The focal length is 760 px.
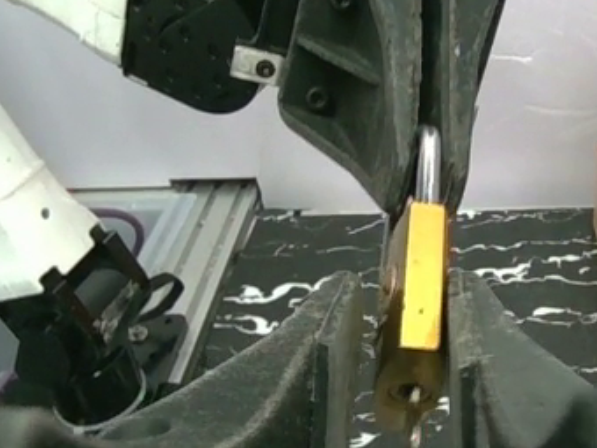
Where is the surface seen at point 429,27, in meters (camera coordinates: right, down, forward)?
(0.033, -0.049, 0.185)

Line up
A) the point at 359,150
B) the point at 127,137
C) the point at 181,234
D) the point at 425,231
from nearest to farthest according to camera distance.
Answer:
the point at 425,231
the point at 359,150
the point at 181,234
the point at 127,137

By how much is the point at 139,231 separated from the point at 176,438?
0.745m

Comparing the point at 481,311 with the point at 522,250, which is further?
the point at 522,250

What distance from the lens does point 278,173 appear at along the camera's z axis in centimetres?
81.6

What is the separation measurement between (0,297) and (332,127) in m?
0.361

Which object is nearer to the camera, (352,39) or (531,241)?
(352,39)

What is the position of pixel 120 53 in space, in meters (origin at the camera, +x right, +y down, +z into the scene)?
(-0.076, -0.075, 0.348)

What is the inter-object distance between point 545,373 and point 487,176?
2.320 feet

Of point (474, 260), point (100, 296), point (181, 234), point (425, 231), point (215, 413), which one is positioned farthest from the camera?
point (181, 234)

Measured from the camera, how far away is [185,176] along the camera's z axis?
2.804 ft

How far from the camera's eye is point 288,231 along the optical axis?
0.766 metres

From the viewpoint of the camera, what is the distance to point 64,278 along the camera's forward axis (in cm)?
51.0

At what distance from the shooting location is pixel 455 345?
0.108m

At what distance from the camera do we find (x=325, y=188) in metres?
0.789

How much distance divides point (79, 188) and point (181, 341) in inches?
12.05

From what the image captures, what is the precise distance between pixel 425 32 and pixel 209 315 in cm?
52.7

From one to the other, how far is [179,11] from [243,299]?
40.1cm

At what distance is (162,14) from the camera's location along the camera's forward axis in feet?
1.082

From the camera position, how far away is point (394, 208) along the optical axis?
0.541 ft

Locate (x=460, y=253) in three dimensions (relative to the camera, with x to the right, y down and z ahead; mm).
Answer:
(151, 28, 694)

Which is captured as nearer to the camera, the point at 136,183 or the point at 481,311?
the point at 481,311

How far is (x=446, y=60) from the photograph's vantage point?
177 millimetres
